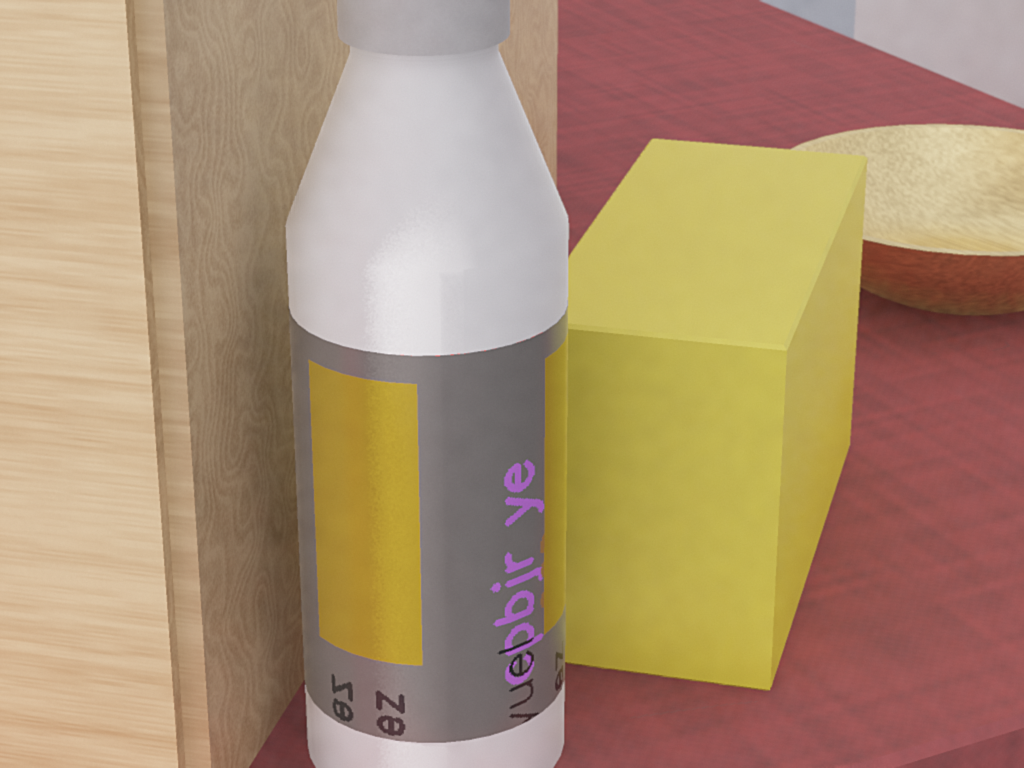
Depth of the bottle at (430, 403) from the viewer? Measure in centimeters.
About 40.7 centimetres
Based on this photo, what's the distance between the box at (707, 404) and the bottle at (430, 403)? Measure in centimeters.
About 7.3 centimetres
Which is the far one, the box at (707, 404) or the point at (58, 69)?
The box at (707, 404)
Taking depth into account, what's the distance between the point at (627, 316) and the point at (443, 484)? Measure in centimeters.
About 6.8 centimetres
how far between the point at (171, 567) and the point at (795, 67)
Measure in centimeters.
About 53.9 centimetres
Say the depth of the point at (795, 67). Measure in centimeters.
About 90.4 centimetres
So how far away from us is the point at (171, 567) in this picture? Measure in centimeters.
About 41.7 centimetres
